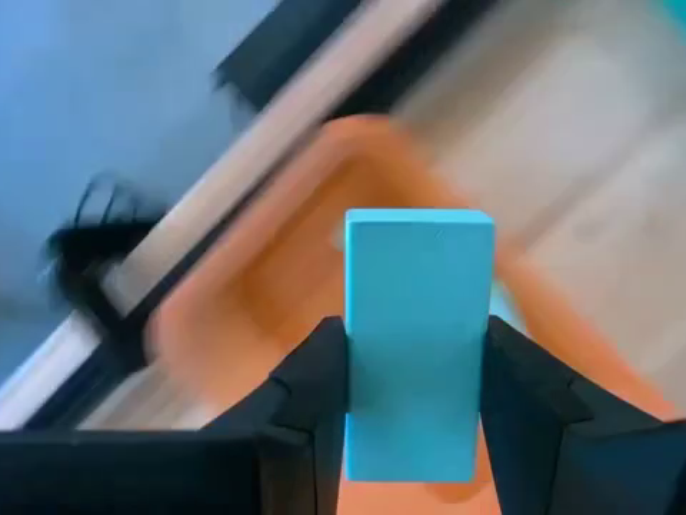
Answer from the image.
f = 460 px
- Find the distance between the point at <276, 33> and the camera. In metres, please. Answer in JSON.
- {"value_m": 0.230}
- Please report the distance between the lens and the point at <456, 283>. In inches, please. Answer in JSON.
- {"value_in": 3.5}
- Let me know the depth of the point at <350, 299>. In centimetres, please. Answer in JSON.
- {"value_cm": 9.2}
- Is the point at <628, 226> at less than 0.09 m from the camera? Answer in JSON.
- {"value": false}
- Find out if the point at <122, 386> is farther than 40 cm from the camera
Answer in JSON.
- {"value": false}
